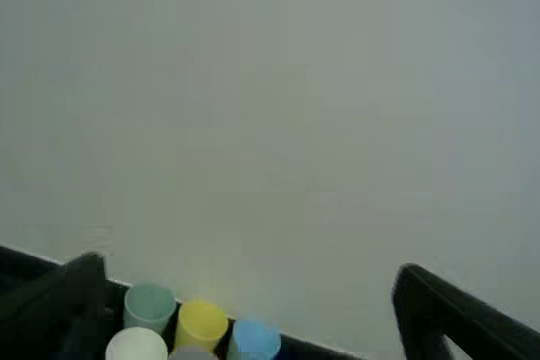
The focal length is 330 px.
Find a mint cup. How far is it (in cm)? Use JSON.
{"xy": [148, 300], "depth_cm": 50.0}
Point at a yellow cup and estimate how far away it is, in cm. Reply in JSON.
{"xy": [202, 325], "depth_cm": 48.2}
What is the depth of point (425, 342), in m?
0.081
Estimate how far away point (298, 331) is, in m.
0.541
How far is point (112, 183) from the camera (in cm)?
48.2
